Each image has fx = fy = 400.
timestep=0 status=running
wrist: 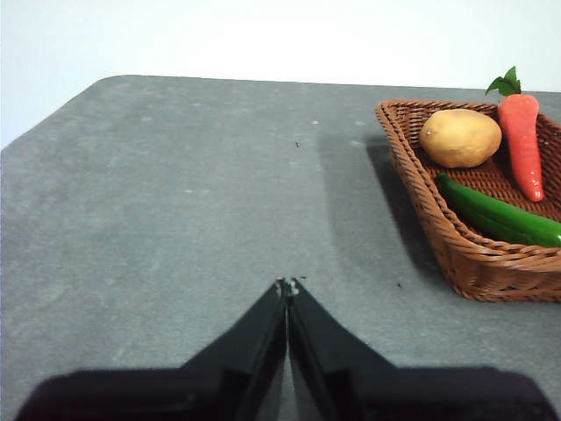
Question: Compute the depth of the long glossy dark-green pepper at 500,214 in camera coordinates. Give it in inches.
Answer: approx. 12.5 inches

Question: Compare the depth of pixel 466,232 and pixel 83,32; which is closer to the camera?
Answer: pixel 466,232

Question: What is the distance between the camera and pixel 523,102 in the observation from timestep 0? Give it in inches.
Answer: approx. 16.8 inches

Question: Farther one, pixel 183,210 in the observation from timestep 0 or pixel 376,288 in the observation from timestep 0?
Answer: pixel 183,210 in the observation from timestep 0

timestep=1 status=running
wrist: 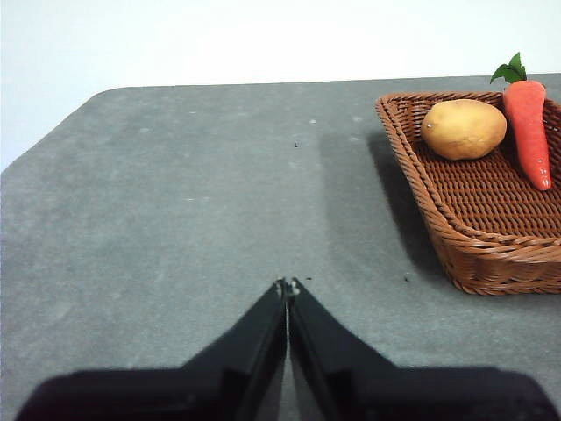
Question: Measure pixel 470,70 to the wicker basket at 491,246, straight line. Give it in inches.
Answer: approx. 24.2 inches

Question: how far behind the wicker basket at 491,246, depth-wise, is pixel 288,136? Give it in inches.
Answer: approx. 11.0 inches

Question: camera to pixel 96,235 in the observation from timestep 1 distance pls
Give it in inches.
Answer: approx. 13.5 inches

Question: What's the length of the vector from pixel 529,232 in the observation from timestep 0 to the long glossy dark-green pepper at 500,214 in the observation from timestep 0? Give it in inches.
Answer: approx. 1.0 inches

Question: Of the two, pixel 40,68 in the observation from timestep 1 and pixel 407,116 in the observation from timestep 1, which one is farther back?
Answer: pixel 40,68 in the observation from timestep 1

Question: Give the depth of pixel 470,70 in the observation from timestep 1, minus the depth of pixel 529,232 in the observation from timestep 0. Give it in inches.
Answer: 17.3 inches

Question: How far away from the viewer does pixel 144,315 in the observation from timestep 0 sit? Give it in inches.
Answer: approx. 10.3 inches

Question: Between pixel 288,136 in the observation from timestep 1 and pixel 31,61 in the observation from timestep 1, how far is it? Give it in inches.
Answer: approx. 19.4 inches

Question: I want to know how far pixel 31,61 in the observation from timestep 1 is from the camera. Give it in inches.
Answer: approx. 26.8 inches

